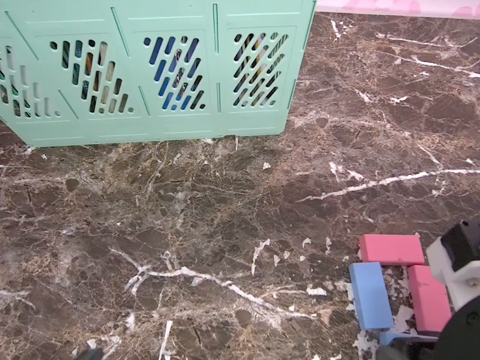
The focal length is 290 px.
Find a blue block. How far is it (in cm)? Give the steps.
Location: (372, 306)
Opposite edges: (354, 299), (387, 292)
Size in the image = sqrt((387 - 354)^2 + (299 - 292)^2) = 34 px
True size: about 3.4 cm
Depth = focal length * true size / size in the image = 290 * 3.4 / 34 = 29.0 cm
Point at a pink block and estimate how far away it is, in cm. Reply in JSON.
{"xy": [432, 307], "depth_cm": 28.2}
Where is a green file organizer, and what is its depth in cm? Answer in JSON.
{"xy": [103, 44], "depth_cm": 25.3}
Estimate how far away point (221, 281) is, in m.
0.304
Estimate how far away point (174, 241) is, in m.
0.320
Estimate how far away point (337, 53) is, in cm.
43.9
